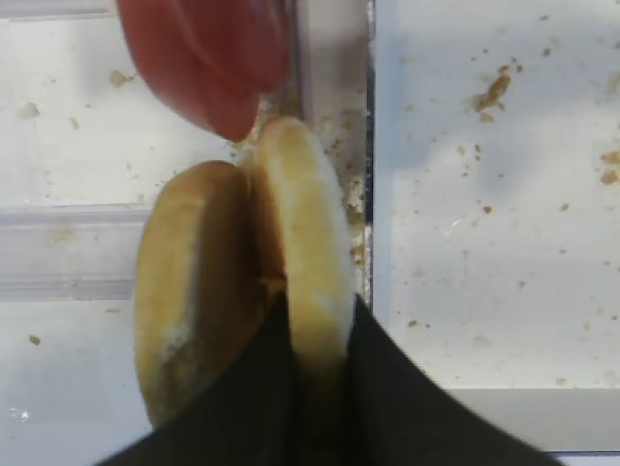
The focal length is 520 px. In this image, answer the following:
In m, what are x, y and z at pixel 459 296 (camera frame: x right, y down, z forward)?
(0.057, 0.024, 0.201)

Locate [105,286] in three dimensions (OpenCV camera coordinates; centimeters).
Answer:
(-8.0, 2.1, 20.8)

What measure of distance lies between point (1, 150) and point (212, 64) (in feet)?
0.41

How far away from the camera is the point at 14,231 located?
20.0cm

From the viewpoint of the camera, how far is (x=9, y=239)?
201 millimetres

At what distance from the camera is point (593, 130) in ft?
0.56

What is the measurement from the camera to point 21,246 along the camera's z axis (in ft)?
0.66

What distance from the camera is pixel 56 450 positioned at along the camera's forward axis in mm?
246

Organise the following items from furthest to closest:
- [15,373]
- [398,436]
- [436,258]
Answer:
1. [15,373]
2. [436,258]
3. [398,436]

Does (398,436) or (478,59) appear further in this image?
(478,59)

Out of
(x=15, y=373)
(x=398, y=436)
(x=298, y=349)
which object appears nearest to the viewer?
(x=398, y=436)

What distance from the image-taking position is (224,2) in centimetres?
9.4

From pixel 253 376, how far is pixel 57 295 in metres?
0.16

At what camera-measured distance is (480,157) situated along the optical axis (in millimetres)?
177

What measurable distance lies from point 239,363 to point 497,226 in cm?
13.0

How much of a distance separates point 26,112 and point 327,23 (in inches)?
4.20

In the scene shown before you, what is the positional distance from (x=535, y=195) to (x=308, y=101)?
0.280 feet

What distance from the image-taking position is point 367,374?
0.271ft

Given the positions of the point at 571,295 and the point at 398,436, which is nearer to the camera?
the point at 398,436

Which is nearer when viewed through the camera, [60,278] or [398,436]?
[398,436]

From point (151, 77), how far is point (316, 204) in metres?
0.05

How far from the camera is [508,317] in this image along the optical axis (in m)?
0.20

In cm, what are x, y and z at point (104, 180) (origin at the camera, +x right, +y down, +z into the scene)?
(-7.4, -1.9, 19.0)
